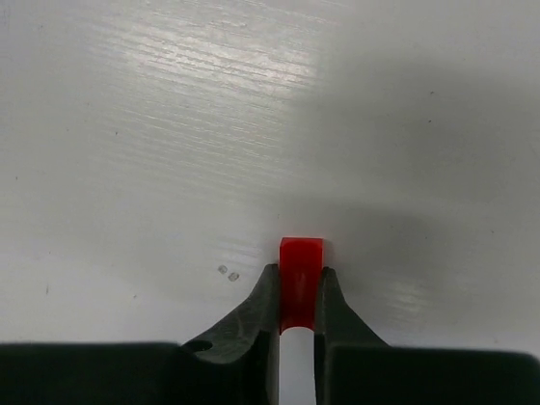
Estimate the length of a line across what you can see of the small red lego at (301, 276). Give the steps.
Real size ≈ 3.3 cm
Edges: (301, 237), (301, 326)
Size in pixels = 326 - 237 = 89 px
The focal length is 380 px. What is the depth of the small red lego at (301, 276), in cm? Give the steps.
Depth = focal length * real size / size in pixels = 380 * 3.3 / 89 = 14.1 cm
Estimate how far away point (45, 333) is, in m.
0.16
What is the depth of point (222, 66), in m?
0.13
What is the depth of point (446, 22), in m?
0.12
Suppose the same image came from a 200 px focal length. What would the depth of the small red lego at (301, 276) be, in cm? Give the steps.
Depth = focal length * real size / size in pixels = 200 * 3.3 / 89 = 7.4 cm
